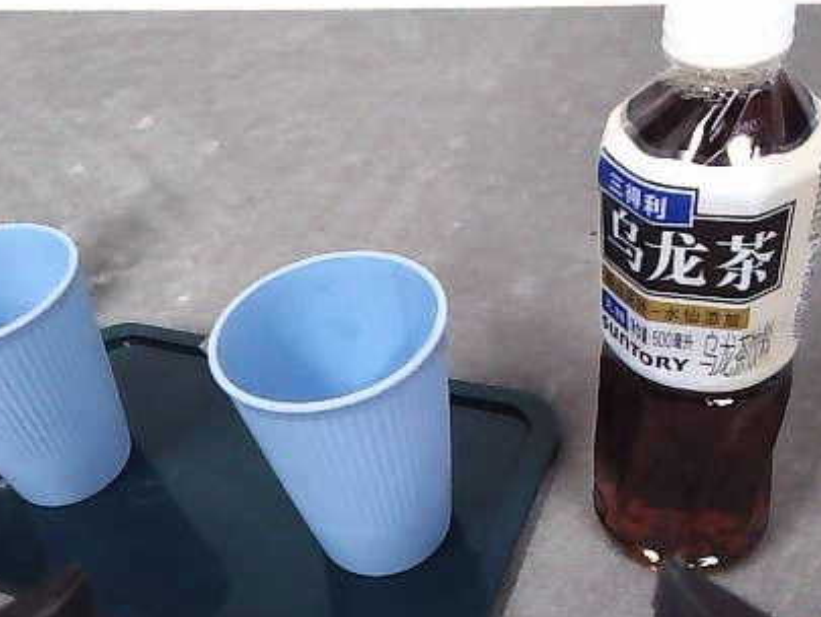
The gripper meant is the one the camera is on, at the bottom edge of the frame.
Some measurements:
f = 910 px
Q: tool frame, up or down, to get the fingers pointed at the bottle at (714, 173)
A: up
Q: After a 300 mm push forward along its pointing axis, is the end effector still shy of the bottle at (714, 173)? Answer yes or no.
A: no
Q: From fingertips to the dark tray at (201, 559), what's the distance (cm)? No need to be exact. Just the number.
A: 27
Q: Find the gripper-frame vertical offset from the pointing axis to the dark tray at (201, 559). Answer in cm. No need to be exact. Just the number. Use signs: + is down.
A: 14
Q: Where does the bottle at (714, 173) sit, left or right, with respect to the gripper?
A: right
